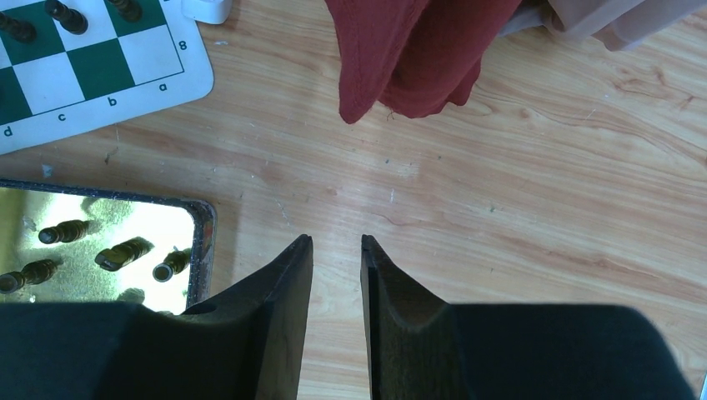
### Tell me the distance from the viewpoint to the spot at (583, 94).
about 321 mm

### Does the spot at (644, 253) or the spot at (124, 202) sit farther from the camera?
the spot at (644, 253)

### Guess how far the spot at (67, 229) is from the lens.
about 251 mm

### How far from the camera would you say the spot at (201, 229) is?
about 236 mm

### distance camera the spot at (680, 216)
about 343 mm

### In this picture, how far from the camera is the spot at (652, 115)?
about 332 mm

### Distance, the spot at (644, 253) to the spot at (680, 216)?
about 52 mm

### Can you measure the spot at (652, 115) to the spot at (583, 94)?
about 75 mm

